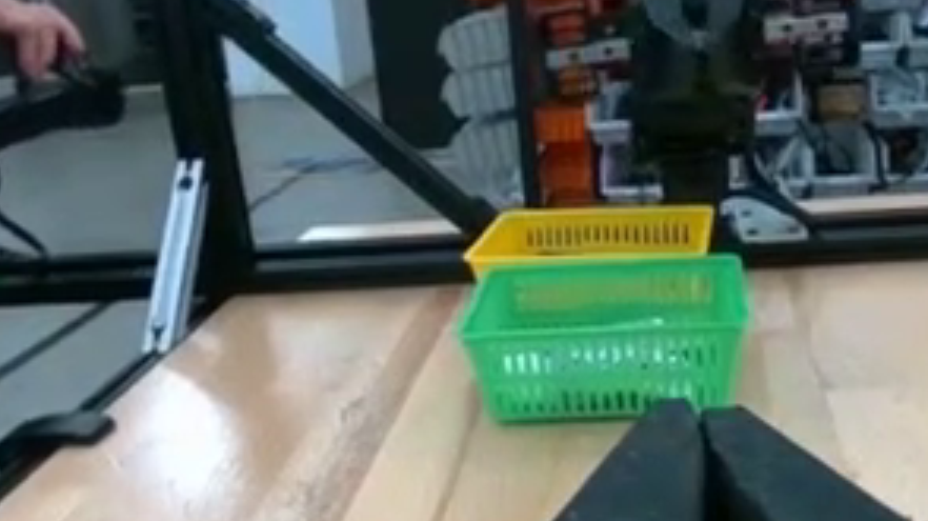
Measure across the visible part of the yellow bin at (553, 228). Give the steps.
Actual span ~ 16.0 cm
Opposite edges: (473, 245), (712, 221)
Span in pixels = sqrt((712 - 473)**2 + (245 - 221)**2) = 240 px
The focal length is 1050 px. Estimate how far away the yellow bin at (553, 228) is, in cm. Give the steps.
Distance = focal length * actual span / span in pixels = 1050 * 16.0 / 240 = 70.0 cm
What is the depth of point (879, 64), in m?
2.355
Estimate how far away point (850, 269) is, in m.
0.736
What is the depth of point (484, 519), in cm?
46.5
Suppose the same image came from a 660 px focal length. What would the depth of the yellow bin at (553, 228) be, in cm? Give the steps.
Distance = focal length * actual span / span in pixels = 660 * 16.0 / 240 = 44.0 cm
